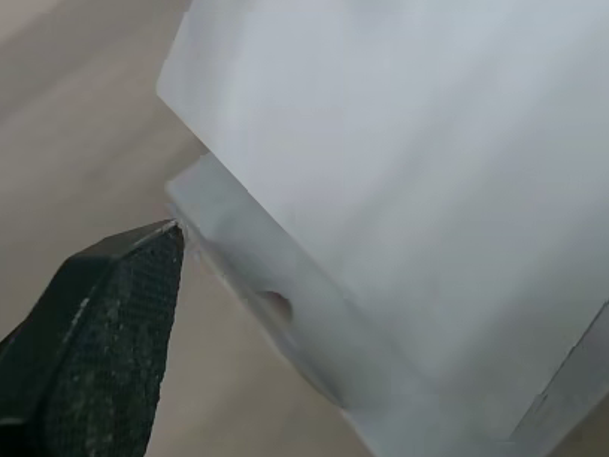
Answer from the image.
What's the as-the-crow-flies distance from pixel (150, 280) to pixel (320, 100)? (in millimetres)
62mm
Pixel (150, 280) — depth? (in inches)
3.4in
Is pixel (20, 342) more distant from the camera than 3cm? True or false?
true
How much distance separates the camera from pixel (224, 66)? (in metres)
0.159m
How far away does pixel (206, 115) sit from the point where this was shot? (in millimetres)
161mm
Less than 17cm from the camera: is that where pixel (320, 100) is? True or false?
true
